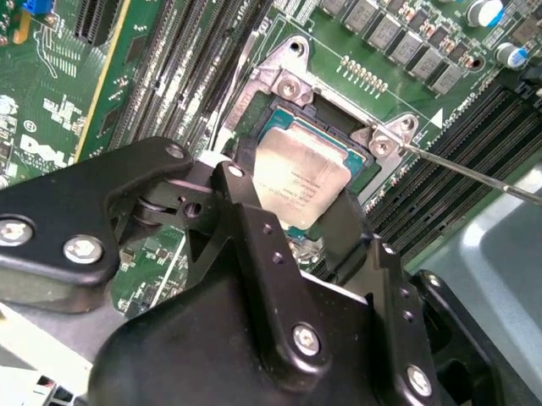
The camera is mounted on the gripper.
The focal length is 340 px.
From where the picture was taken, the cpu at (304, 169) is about 14.6 cm away.
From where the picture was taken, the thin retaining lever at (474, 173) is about 10.6 cm away.
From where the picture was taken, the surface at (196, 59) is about 12.9 cm away.
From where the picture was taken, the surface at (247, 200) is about 9.9 cm away.
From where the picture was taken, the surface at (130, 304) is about 21.1 cm away.
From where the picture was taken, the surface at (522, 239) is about 14.6 cm away.
